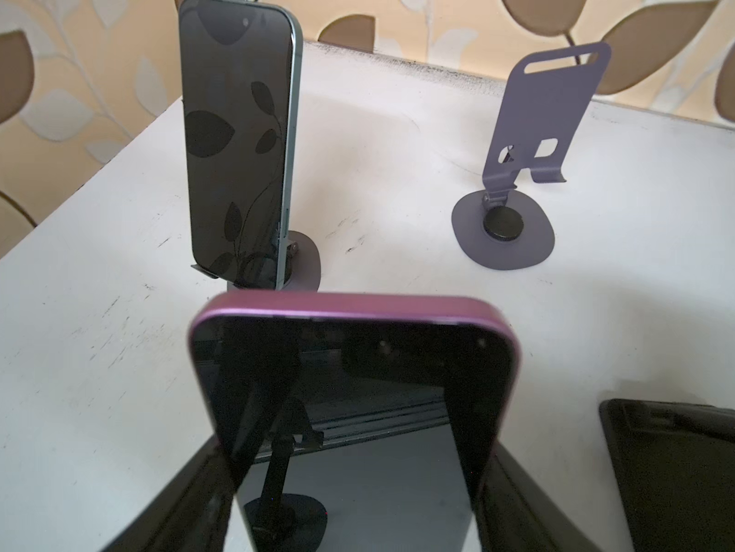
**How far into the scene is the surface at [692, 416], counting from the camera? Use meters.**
About 0.176 m

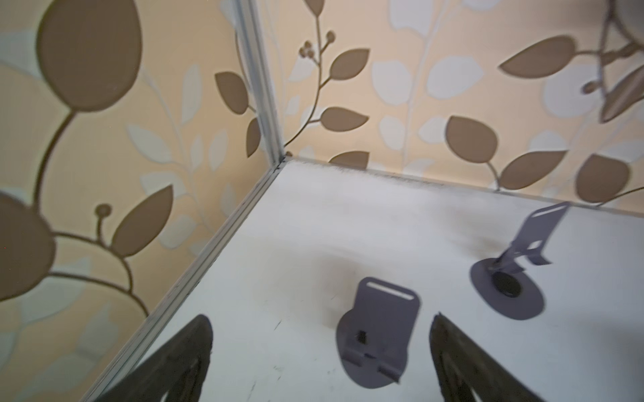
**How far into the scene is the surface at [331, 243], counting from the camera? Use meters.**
About 0.384 m

